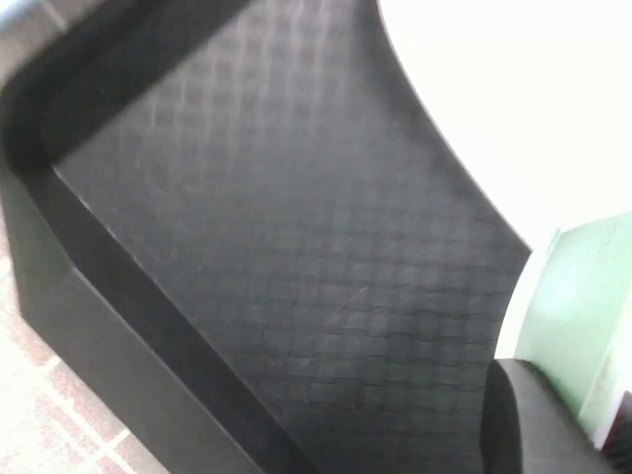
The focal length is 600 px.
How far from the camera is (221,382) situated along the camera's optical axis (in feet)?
0.770

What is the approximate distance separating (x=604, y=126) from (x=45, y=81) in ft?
0.725

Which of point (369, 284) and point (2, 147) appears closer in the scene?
point (2, 147)

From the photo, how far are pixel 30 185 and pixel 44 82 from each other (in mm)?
38

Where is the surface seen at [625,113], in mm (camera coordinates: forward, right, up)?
(254, 130, 52)

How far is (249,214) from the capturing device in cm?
24.2

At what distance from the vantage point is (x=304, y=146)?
0.243 metres

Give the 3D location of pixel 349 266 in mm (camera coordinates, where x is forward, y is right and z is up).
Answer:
(249, 14, -12)

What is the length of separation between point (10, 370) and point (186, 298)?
7.1 cm

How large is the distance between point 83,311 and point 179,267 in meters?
0.042

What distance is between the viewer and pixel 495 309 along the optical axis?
0.851 ft

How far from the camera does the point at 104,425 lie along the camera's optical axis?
0.237 m

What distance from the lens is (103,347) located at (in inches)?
8.31

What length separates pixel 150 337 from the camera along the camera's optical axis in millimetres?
216

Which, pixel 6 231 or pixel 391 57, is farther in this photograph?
pixel 391 57

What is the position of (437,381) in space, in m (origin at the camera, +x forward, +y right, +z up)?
(0.257, 0.052, -0.062)

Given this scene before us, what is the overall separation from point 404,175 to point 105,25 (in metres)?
0.127

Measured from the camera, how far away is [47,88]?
22.1cm

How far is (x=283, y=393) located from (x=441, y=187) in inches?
4.24

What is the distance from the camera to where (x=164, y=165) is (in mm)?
236
